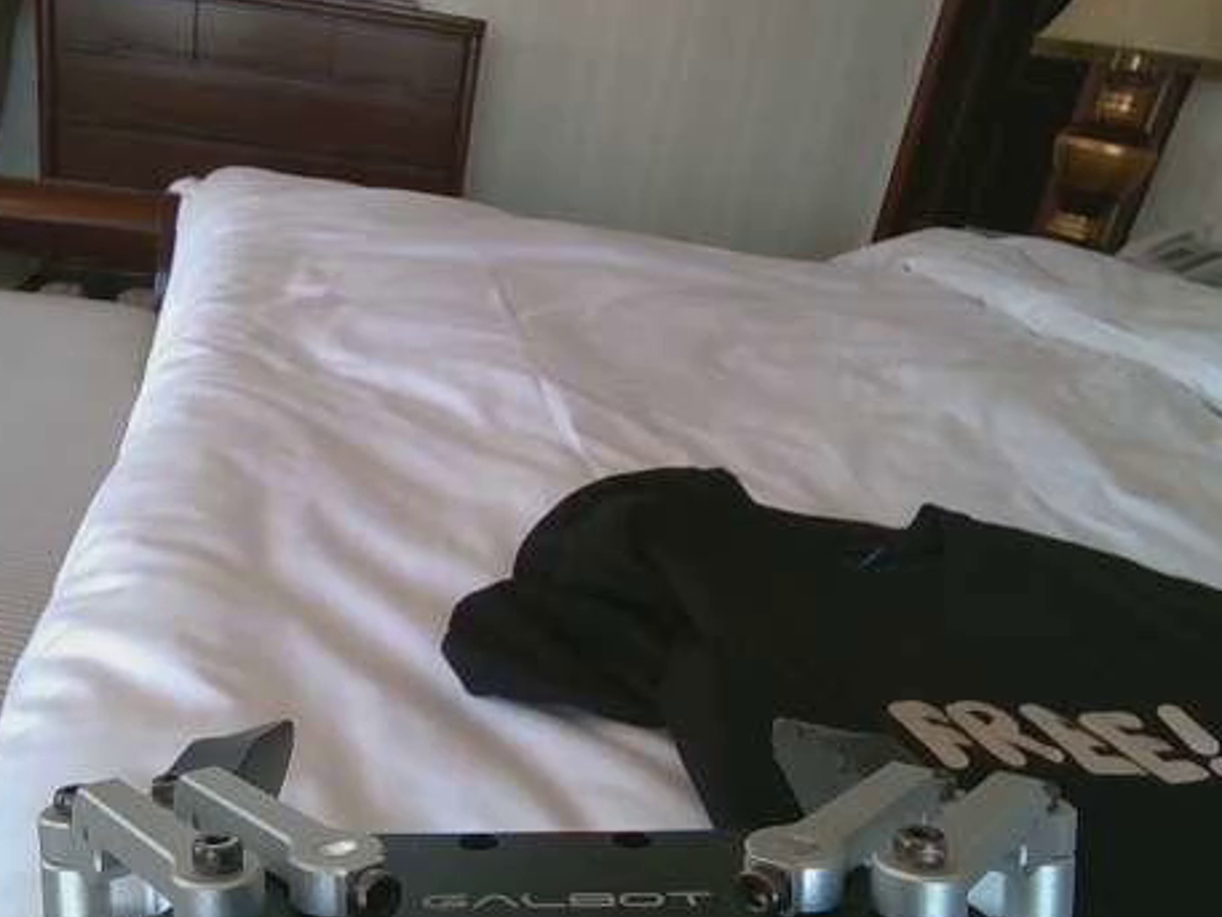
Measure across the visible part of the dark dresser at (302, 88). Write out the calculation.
Actual span ≈ 113.3 cm
Endpoints: (40, 67), (472, 102)
Span in pixels = sqrt((472 - 40)^2 + (102 - 67)^2) = 433 px
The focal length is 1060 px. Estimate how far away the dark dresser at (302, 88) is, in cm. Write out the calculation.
Distance = focal length * actual span / span in pixels = 1060 * 113.3 / 433 = 277.4 cm
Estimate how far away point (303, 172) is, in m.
2.911
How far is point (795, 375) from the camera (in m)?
0.983
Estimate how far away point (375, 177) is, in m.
2.945
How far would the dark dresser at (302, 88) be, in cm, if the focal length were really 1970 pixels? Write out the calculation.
Distance = focal length * actual span / span in pixels = 1970 * 113.3 / 433 = 515.5 cm
